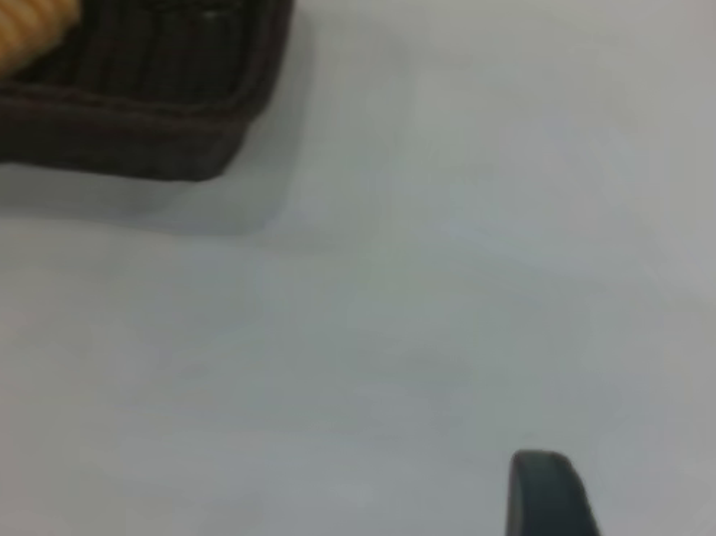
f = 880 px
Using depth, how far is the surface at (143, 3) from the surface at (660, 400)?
42.1 cm
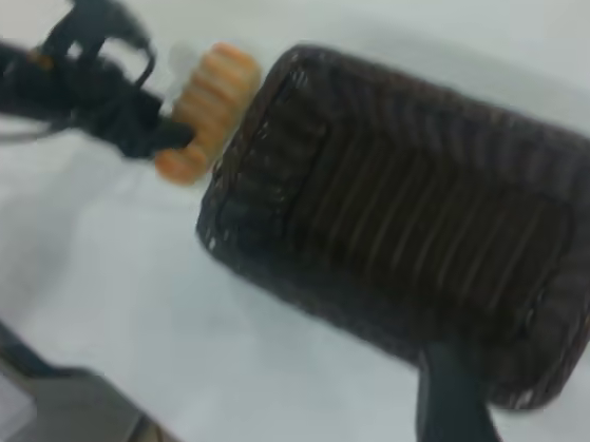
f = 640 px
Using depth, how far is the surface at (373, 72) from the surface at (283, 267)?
17.2 cm
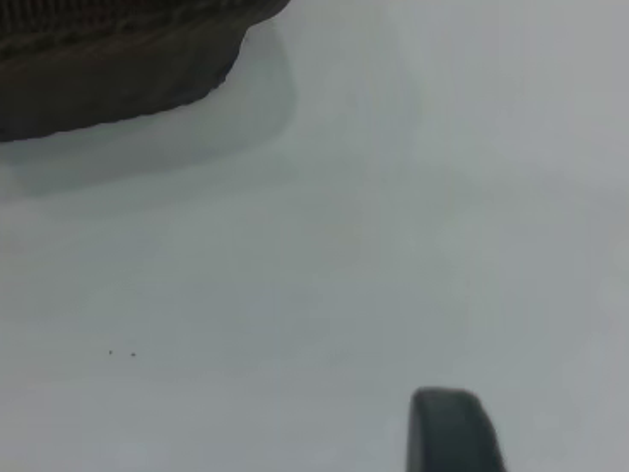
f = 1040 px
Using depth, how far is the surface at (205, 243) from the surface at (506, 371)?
14.7 cm
